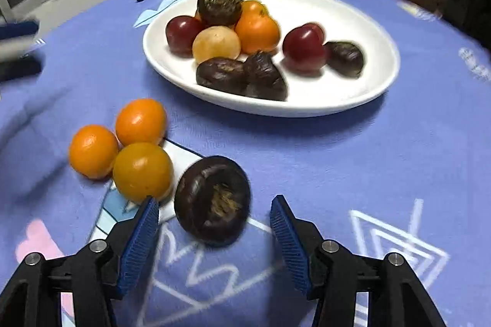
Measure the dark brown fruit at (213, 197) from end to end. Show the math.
Physical size ~ 4.3 cm
Edges: (197, 238), (229, 159)
Size in the image = sqrt((229 - 197)**2 + (238 - 159)**2) = 85 px
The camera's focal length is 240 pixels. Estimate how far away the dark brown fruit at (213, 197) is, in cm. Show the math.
Distance = focal length * physical size / size in the image = 240 * 4.3 / 85 = 12.1 cm
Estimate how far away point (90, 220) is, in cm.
13.5
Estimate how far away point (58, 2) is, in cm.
90.3
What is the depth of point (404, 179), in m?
0.128
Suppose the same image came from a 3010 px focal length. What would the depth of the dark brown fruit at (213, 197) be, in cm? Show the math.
Distance = focal length * physical size / size in the image = 3010 * 4.3 / 85 = 152.3 cm
